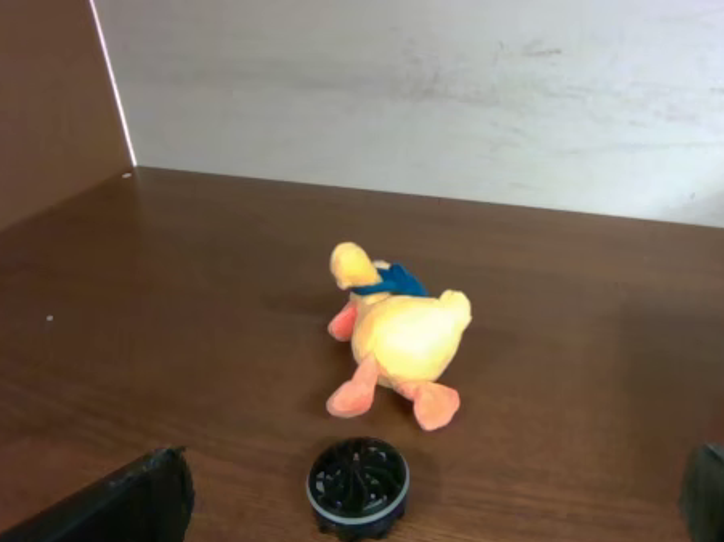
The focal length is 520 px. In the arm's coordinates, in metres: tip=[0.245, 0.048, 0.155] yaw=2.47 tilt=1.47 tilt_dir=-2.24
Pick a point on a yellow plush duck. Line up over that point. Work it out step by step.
Yellow plush duck: at (400, 326)
Where the gripper would land: below the picture
Gap right in the picture ≈ -0.021 m
Gap up in the picture ≈ 0.198 m
Picture right, in the arm's axes = (cos(yaw), sin(yaw)) = (cos(2.47), sin(2.47)) = (-0.783, 0.622)
Picture up, in the arm's axes = (-sin(yaw), cos(yaw)) = (-0.622, -0.783)
Move = gap right * picture right + gap up * picture up = -0.021 * (-0.783, 0.622) + 0.198 * (-0.622, -0.783) = (-0.107, -0.168) m
New position = tip + move = (0.245, 0.048) + (-0.107, -0.168) = (0.138, -0.120) m
Length of the move = sqrt((-0.107)^2 + (-0.168)^2) = 0.199 m
Lined up before the move (within 0.02 m)? 0.199 >= 0.02, so no
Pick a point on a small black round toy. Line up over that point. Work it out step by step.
Small black round toy: at (358, 481)
Where the gripper would land: below the picture
Gap right in the picture ≈ -0.035 m
Gap up in the picture ≈ 0.105 m
Picture right, in the arm's axes = (cos(yaw), sin(yaw)) = (cos(2.47), sin(2.47)) = (-0.783, 0.622)
Picture up, in the arm's axes = (-sin(yaw), cos(yaw)) = (-0.622, -0.783)
Move = gap right * picture right + gap up * picture up = -0.035 * (-0.783, 0.622) + 0.105 * (-0.622, -0.783) = (-0.038, -0.104) m
New position = tip + move = (0.245, 0.048) + (-0.038, -0.104) = (0.207, -0.056) m
Length of the move = sqrt((-0.038)^2 + (-0.104)^2) = 0.111 m
Lined up before the move (within 0.02 m)? 0.111 >= 0.02, so no
